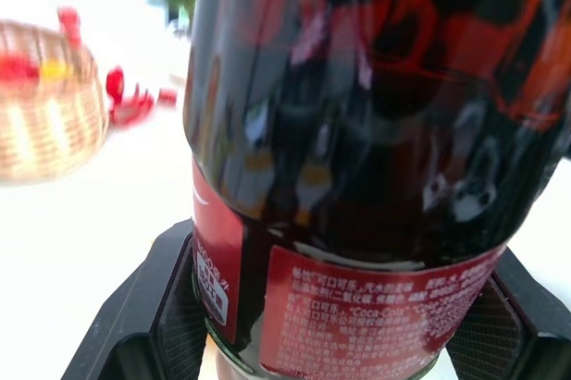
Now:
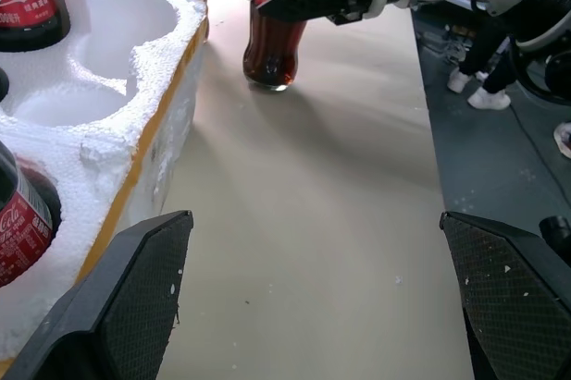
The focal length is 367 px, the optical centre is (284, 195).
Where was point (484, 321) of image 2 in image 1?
on the gripper
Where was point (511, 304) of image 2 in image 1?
on the gripper
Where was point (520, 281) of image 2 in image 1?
on the gripper
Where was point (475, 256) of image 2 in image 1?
on the gripper
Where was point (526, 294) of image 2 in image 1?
on the gripper
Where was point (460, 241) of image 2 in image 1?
on the gripper
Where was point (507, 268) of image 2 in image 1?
on the gripper
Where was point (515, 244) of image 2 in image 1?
on the gripper
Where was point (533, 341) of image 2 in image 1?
on the gripper
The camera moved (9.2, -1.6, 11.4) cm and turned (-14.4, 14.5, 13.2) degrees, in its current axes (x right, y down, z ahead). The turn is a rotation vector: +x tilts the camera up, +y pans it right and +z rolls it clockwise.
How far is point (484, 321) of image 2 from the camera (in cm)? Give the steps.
In image 1: it moves with the camera, so can't triangulate
Depth ≈ 8.2 cm
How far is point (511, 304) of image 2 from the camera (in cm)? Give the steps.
In image 1: it moves with the camera, so can't triangulate
Depth ≈ 7.1 cm
